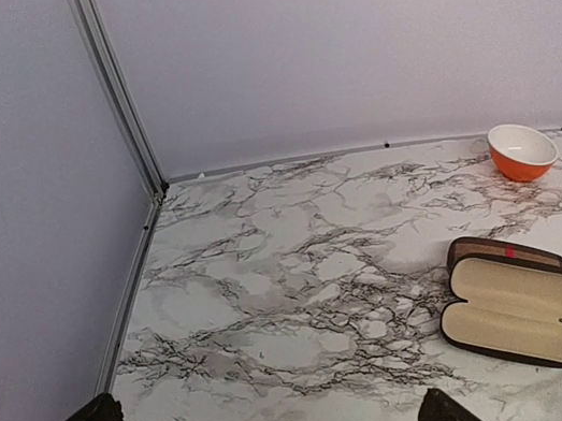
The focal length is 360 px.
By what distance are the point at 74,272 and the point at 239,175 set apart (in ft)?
1.037

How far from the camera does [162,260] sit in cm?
49.0

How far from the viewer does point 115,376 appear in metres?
0.357

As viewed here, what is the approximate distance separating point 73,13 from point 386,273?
59.0 centimetres

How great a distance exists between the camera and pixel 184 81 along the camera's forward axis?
563mm

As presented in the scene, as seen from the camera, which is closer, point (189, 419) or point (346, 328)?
point (189, 419)

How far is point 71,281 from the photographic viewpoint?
389 mm

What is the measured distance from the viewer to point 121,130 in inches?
22.97

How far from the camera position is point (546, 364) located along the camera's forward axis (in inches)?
10.66

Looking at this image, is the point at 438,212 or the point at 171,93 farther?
the point at 171,93

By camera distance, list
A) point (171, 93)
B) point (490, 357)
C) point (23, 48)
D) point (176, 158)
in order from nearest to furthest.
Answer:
point (490, 357)
point (23, 48)
point (171, 93)
point (176, 158)

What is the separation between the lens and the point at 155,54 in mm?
531

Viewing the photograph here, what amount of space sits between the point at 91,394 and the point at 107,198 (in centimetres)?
28.9

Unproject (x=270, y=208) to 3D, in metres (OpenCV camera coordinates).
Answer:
(-0.016, -0.002, 0.535)

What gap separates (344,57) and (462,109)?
0.244 m

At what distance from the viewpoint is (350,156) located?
604mm

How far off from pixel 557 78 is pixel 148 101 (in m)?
0.775

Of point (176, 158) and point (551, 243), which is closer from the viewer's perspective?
point (551, 243)

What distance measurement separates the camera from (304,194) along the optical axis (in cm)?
54.6

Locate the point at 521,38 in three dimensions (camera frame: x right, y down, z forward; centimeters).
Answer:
(43.1, -31.1, 50.4)

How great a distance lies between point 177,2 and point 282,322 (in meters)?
0.480

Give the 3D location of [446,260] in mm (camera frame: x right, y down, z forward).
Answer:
(199, 58, 403)

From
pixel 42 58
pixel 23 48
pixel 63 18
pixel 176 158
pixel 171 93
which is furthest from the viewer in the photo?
pixel 176 158
